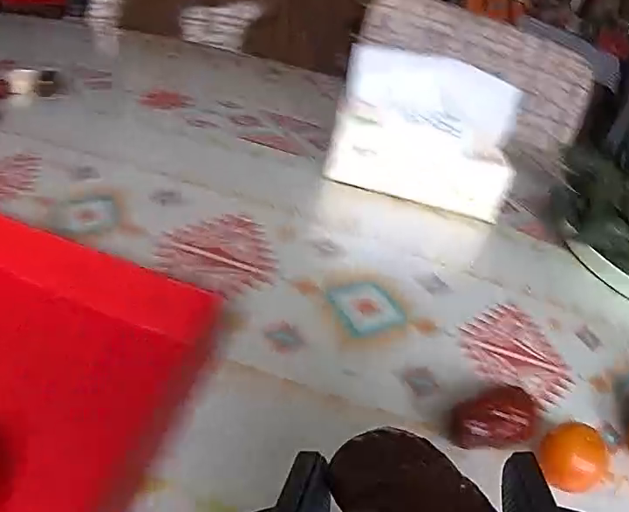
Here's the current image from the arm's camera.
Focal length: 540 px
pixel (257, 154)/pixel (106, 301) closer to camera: pixel (106, 301)
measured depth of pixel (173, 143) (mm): 422
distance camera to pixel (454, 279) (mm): 344
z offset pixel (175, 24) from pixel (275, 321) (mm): 581
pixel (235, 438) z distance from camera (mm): 213
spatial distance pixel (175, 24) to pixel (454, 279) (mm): 746
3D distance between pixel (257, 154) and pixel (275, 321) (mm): 198
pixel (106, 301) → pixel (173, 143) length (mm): 209
